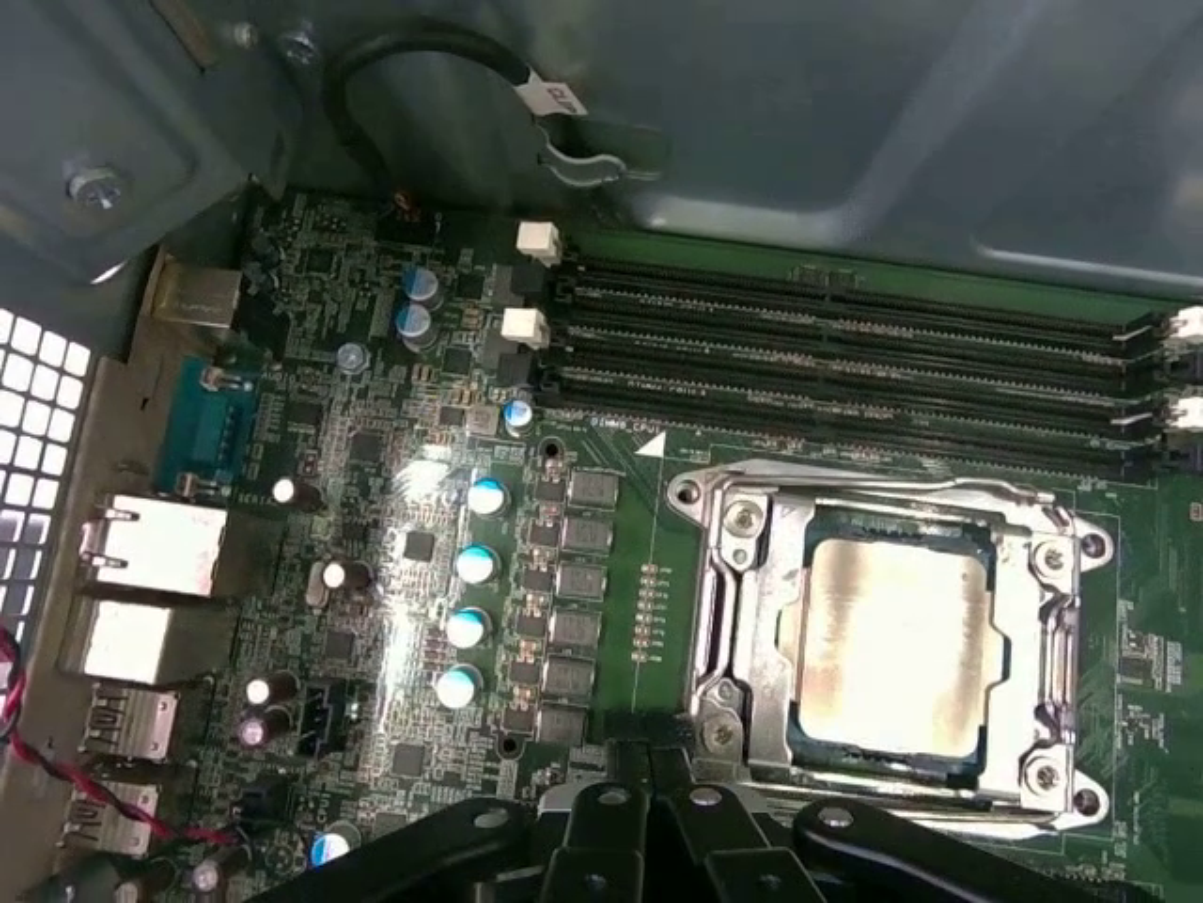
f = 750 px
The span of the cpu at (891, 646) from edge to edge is 0.04m.
